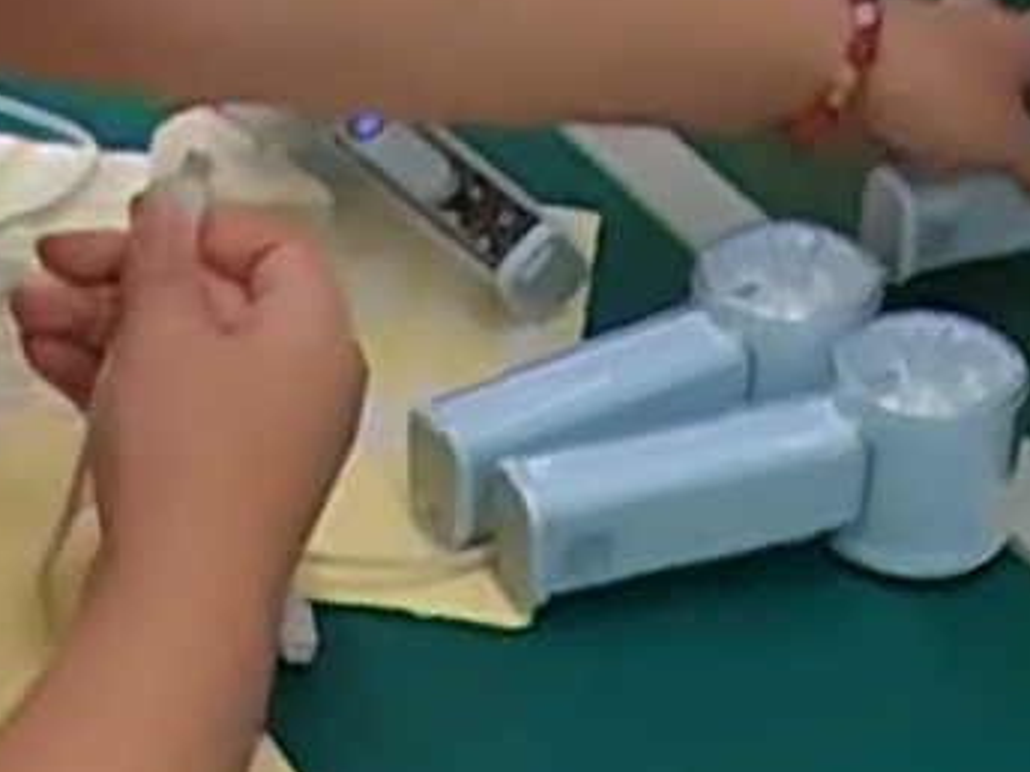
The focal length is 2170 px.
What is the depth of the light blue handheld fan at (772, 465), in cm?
61.3
